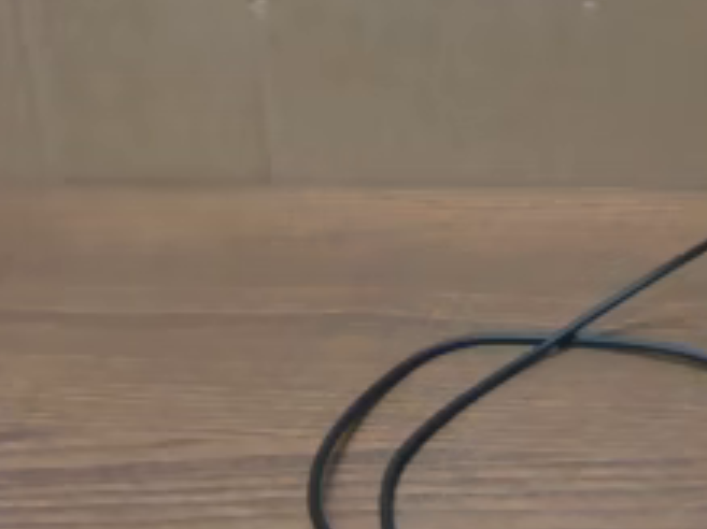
the spot at <288, 430> or the spot at <330, 59> nearer to camera
Tell me briefly. The spot at <288, 430> sits closer.
quick q: the spot at <437, 49> under 300 mm from the cam? True or false? false
Say the depth of the spot at <569, 256>. I need it in mm. Tell me briefly. The camera is 551 mm from the spot at <569, 256>.
how far away is the spot at <447, 253> from the camera in this shot
I need it in mm. Tell me briefly. Roughly 565 mm from the viewpoint.
Can you tell how far the spot at <521, 175> is from the camera? I need it in mm. Tell me briefly. It's 636 mm away.
Give the depth of the spot at <111, 56> relative to the camera. I need it in mm. Tell me briefly. Approximately 652 mm.
Estimate the true distance between the spot at <437, 49> and the spot at <111, 56>. I need it in mm. Tell me briefly. I get 200 mm.
